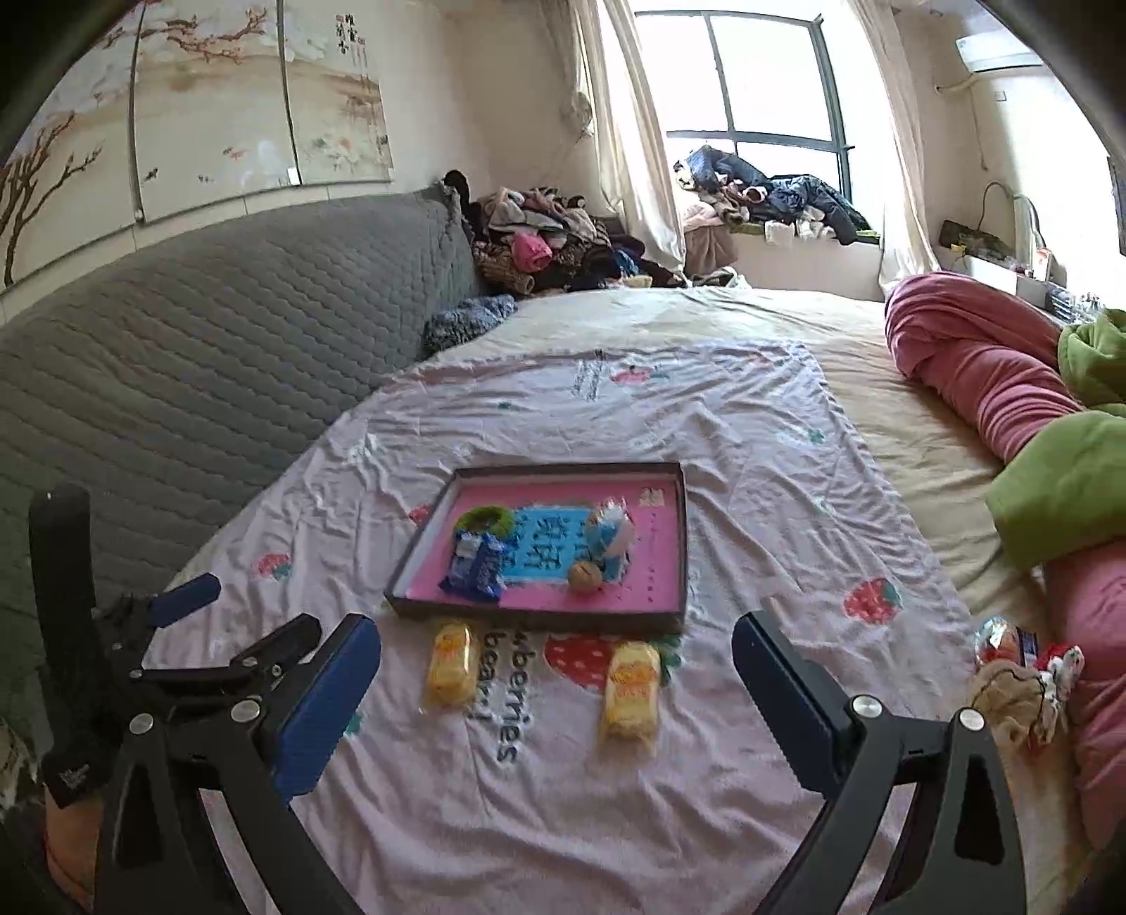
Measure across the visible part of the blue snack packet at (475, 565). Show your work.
Real size ≈ 5.5 cm
Endpoints: (451, 557), (500, 573)
Size in pixels = √((500 − 451)² + (573 − 557)²) = 52 px
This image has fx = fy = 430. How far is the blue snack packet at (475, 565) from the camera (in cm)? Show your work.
Depth = focal length × real size / size in pixels = 430 × 5.5 / 52 = 45.5 cm
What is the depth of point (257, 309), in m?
0.72
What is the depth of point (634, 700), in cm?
28.9
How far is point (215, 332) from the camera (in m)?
0.62
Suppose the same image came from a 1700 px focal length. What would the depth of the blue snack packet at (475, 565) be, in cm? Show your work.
Depth = focal length × real size / size in pixels = 1700 × 5.5 / 52 = 179.8 cm
